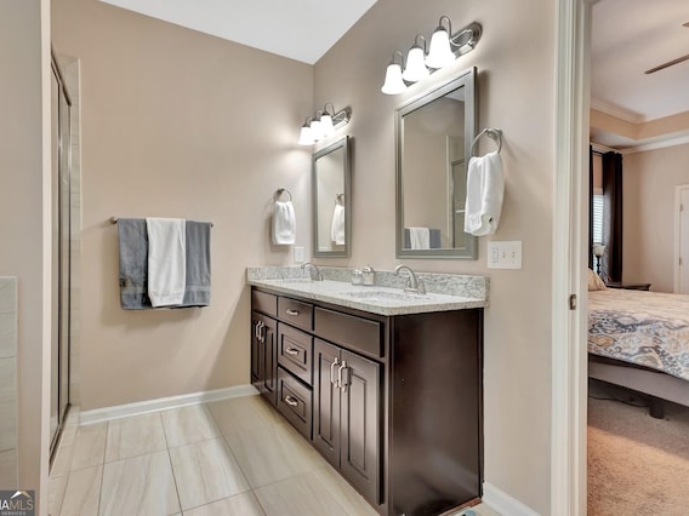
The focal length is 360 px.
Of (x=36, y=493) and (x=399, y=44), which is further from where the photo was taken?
(x=399, y=44)

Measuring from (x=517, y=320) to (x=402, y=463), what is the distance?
74cm

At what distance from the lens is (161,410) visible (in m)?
2.51

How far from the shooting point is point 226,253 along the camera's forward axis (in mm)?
2743

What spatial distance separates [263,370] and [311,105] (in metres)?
2.20

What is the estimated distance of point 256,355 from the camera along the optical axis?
271 centimetres

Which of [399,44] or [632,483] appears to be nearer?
[632,483]

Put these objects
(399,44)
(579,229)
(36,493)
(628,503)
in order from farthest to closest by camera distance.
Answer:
(399,44) > (628,503) > (579,229) > (36,493)

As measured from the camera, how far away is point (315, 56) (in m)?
2.98

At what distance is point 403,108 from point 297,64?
143 centimetres

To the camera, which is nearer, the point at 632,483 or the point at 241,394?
the point at 632,483

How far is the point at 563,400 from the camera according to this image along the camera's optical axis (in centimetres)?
132

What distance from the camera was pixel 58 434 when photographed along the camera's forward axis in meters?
1.92

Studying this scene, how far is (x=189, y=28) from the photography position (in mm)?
2605

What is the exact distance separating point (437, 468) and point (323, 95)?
8.96ft

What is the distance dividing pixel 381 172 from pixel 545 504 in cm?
185

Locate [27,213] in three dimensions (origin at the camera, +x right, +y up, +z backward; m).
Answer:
(-0.89, 0.12, -1.01)

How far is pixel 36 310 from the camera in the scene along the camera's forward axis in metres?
1.03

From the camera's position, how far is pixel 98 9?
7.67 ft

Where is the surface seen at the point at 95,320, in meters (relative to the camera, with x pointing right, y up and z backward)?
(-1.62, -0.41, -2.34)

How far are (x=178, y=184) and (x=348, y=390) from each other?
1908mm

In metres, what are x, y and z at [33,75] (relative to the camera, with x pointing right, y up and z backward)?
(-0.87, 0.51, -1.01)

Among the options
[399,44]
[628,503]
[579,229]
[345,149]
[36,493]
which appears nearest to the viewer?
[36,493]
